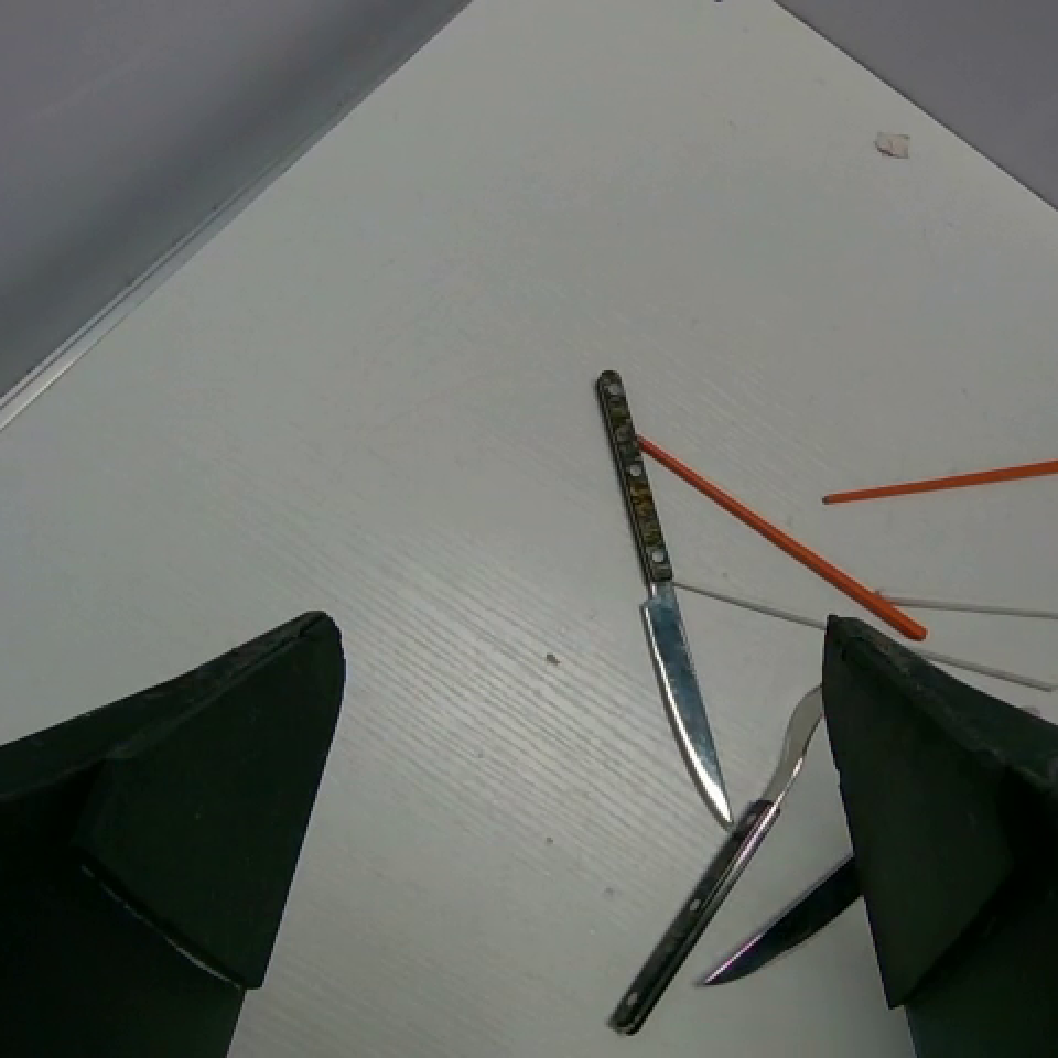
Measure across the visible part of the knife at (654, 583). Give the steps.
Physical size ≈ 22.0 cm
Edges: (603, 374), (708, 804)
Size in the image = √((708 − 603)² + (804 − 374)²) = 443 px
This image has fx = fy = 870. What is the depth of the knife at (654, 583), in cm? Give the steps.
Depth = focal length × physical size ÷ size in the image = 870 × 22.0 ÷ 443 = 43.2 cm
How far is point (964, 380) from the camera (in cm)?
53.9
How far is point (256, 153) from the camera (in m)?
0.449
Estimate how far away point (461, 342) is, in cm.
44.2
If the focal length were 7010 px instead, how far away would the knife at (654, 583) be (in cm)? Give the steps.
Depth = focal length × physical size ÷ size in the image = 7010 × 22.0 ÷ 443 = 348.1 cm
